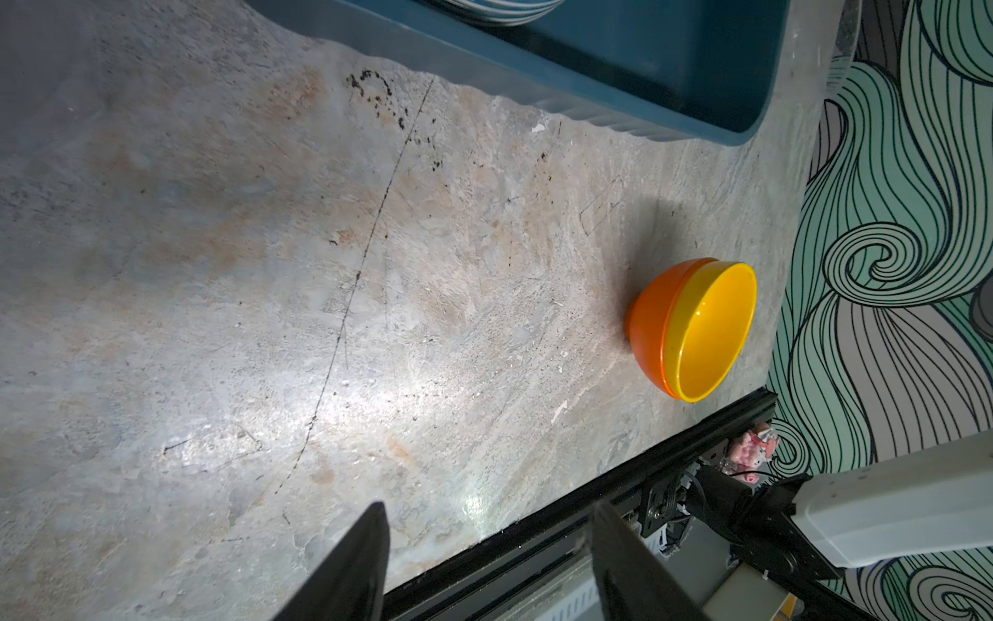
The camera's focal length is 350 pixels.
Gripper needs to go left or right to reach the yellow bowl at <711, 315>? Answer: Right
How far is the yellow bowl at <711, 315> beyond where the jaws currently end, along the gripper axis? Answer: 22.2 centimetres
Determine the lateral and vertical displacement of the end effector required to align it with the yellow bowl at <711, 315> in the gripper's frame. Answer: Right 20.7 centimetres, down 5.2 centimetres
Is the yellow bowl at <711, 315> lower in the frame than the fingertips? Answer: No
